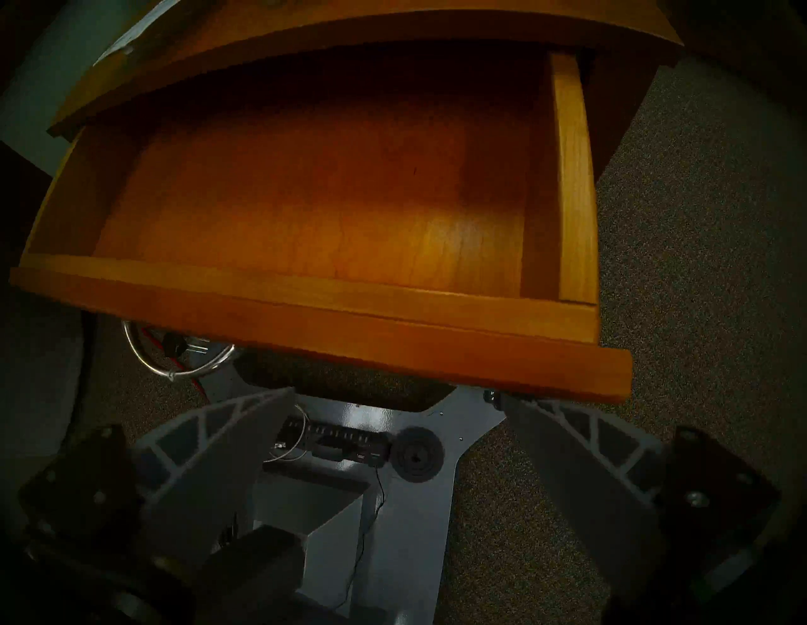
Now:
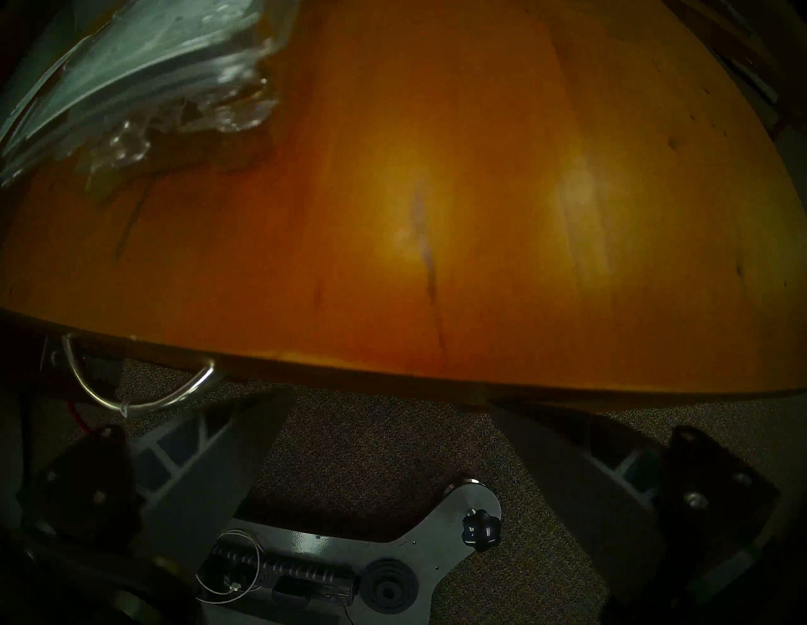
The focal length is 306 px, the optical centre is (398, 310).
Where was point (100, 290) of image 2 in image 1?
[281, 22]
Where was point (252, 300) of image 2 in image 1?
[350, 9]
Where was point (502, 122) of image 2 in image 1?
out of view
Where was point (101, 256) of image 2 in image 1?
[280, 16]
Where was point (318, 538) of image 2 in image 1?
[358, 407]
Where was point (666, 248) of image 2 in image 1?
out of view
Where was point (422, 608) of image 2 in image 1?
[446, 480]
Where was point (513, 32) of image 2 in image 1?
out of view
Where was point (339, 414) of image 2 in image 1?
hidden
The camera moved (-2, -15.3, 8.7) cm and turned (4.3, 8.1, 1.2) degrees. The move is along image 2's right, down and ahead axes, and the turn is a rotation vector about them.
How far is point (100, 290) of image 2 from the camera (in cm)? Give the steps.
Same point in image 1: (281, 22)
Lens distortion: too large to triangulate
Depth by eye ≈ 6.4 cm
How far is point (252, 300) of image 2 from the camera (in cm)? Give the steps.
Same point in image 1: (350, 9)
Lens distortion: too large to triangulate
Depth by eye ≈ 6.1 cm
